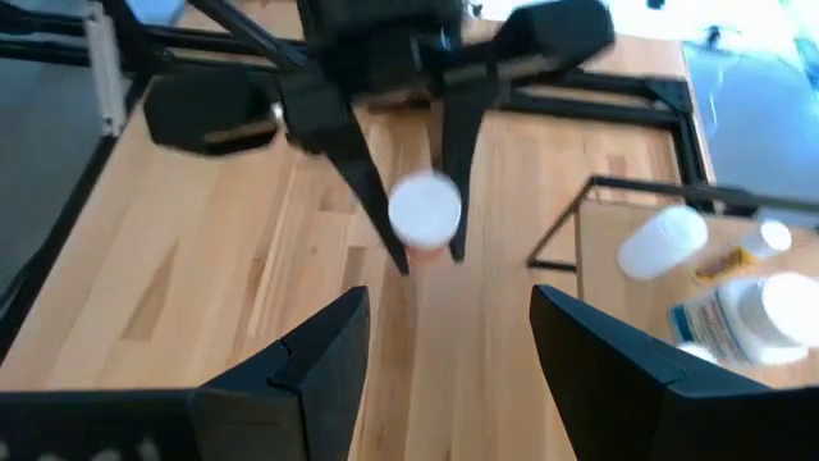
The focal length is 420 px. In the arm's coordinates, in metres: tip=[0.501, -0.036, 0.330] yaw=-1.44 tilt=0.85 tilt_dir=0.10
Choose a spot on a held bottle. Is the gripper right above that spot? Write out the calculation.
Held bottle: at (425, 210)
Going straight down, the gripper lands at: (414, 410)
Gap right in the image ≈ -0.007 m, after correcting for the viewing angle (in raw pixels, the point is right of the landing spot)
Gap up in the image ≈ 0.047 m
Image right, in the arm's axes = (cos(yaw), sin(yaw)) = (cos(-1.44), sin(-1.44)) = (0.130, -0.991)
Image up, in the arm's axes = (-sin(yaw), cos(yaw)) = (0.991, 0.130)
Move = gap right × image right + gap up × image up = -0.007 × (0.130, -0.991) + 0.047 × (0.991, 0.130) = (0.046, 0.013) m
Target = tip + move = (0.501, -0.036) + (0.046, 0.013) = (0.547, -0.023) m
Distance to move = √(0.046² + 0.013²) = 0.048 m
Lined up (within 0.02 m)? 0.048 ≥ 0.02, so no
